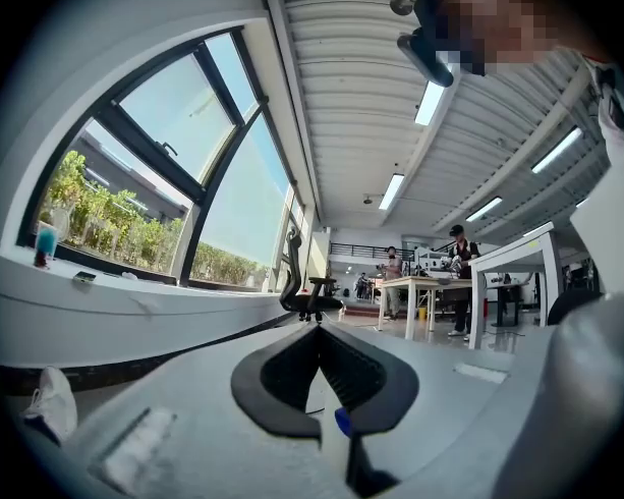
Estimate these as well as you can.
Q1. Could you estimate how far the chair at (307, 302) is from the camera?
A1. 122 centimetres

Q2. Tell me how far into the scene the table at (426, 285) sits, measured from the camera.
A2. 142 centimetres

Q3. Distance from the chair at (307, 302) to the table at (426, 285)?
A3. 128 centimetres

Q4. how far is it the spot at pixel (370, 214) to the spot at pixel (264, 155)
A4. 336 centimetres

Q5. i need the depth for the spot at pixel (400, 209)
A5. 369 centimetres

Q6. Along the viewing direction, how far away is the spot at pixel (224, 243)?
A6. 134 centimetres

